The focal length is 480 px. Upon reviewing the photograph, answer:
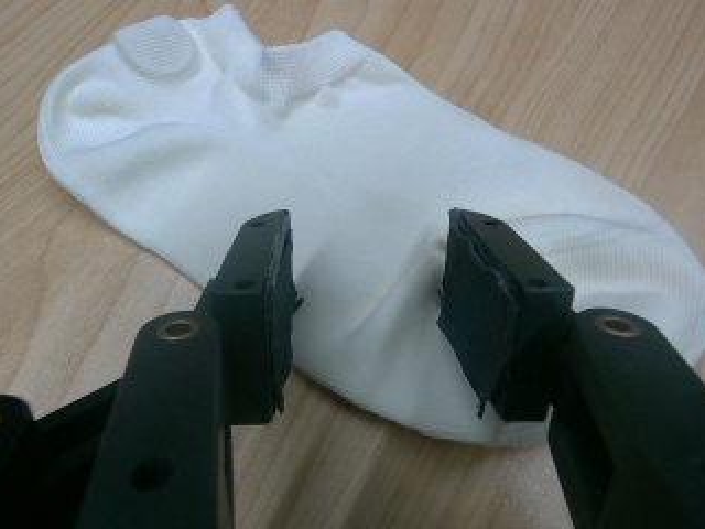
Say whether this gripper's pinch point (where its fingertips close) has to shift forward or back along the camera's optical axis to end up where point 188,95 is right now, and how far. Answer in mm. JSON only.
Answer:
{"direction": "forward", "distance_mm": 18}

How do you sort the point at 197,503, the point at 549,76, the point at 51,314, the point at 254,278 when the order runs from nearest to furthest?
the point at 197,503, the point at 254,278, the point at 51,314, the point at 549,76

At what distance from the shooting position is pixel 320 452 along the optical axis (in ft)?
0.312

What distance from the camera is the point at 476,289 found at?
0.278ft

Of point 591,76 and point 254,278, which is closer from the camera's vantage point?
point 254,278

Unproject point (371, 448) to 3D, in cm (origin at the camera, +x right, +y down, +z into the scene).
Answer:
(0.4, 3.7, 9.6)

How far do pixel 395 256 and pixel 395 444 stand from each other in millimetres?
38

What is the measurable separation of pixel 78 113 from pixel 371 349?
96 millimetres

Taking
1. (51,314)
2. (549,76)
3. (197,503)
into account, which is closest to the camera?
(197,503)

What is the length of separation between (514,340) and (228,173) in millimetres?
75

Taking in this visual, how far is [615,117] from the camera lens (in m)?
0.139

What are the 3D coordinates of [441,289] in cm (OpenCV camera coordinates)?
(1.8, 0.5, 10.0)

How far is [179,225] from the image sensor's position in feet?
0.361

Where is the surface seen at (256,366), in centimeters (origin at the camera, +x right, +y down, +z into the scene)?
(-1.5, 1.6, 7.5)

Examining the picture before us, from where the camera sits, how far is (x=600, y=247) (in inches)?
4.05

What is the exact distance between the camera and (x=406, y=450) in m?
0.096

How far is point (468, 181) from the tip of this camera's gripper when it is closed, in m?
0.029

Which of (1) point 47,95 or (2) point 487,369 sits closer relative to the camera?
(2) point 487,369

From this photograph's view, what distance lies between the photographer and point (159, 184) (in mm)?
114

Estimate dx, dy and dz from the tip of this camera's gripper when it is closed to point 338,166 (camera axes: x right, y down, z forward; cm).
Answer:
(-0.5, -1.9, 0.7)

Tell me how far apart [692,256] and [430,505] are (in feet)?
0.277

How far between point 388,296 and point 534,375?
3.2cm

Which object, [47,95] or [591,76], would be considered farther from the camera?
[591,76]

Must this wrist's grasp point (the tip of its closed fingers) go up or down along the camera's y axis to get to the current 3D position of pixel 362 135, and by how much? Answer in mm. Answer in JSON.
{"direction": "up", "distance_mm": 28}

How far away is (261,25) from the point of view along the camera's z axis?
15.6cm

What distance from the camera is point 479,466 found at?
0.095m

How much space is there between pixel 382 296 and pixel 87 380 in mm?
66
